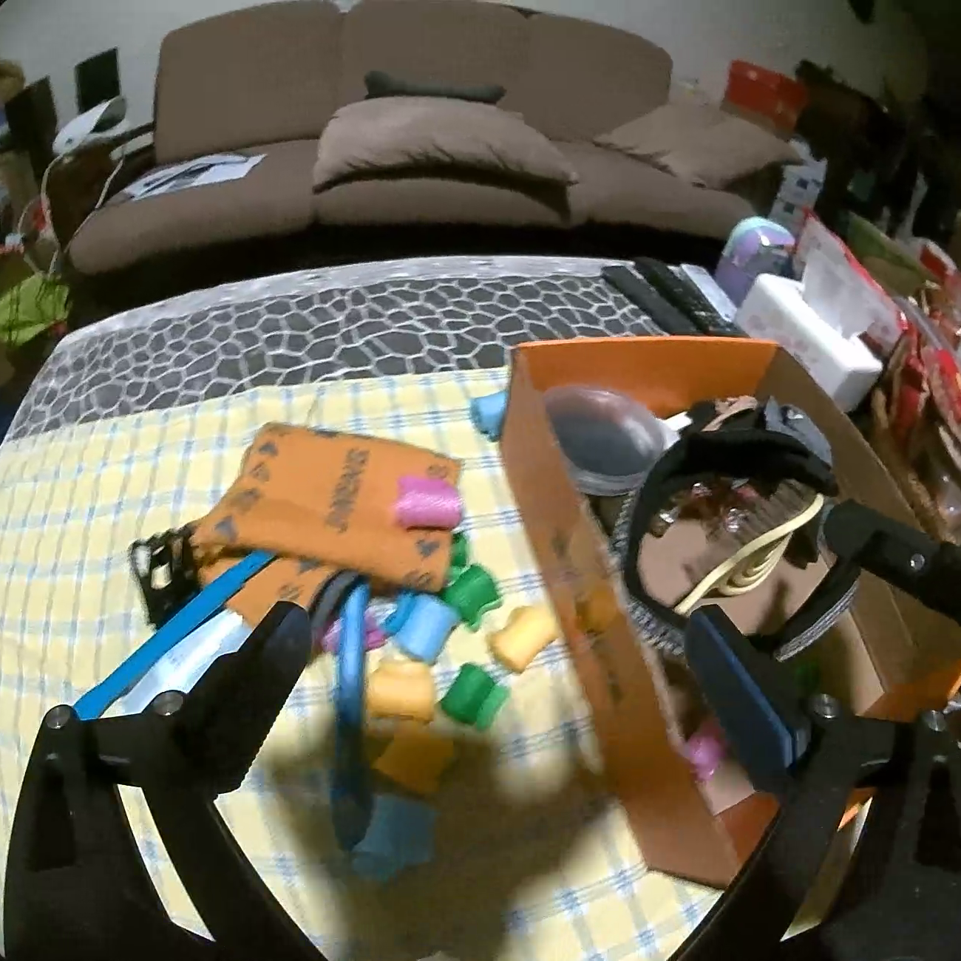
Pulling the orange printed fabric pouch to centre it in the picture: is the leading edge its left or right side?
right
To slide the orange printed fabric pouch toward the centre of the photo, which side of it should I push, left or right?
left
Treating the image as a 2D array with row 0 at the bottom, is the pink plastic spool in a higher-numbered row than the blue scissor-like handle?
yes
